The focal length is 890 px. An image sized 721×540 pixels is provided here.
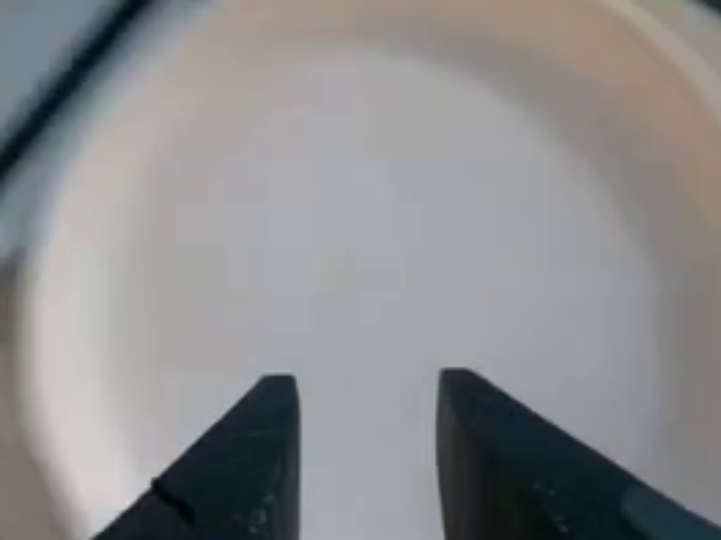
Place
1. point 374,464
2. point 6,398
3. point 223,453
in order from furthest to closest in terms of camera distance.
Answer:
point 6,398 → point 374,464 → point 223,453

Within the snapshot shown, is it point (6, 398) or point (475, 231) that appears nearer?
point (475, 231)

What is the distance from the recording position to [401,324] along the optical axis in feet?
0.773

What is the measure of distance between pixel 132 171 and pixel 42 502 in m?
0.219

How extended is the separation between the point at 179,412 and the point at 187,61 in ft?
0.317

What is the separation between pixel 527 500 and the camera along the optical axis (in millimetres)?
76

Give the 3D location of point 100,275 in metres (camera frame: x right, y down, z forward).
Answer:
(-0.076, 0.002, 0.254)

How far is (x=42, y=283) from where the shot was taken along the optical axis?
245mm

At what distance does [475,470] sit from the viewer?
8.9 centimetres

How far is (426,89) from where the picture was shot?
24.5 cm

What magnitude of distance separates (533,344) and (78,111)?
13.2cm

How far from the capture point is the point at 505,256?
234 mm

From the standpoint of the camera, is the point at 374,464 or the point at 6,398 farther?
the point at 6,398

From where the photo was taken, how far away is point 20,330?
253 mm

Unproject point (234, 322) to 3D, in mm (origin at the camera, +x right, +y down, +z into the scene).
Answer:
(-35, 14, 244)

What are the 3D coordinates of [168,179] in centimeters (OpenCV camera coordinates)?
(-5.6, -2.6, 25.5)

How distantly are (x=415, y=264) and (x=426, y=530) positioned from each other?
2.67 inches

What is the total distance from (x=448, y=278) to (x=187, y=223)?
0.248 ft

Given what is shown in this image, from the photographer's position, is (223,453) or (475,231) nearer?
(223,453)

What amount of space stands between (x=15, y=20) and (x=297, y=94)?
0.266 metres

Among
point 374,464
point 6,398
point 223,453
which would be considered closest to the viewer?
point 223,453

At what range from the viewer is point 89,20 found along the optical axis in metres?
0.437

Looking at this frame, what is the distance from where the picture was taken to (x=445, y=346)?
23.2cm
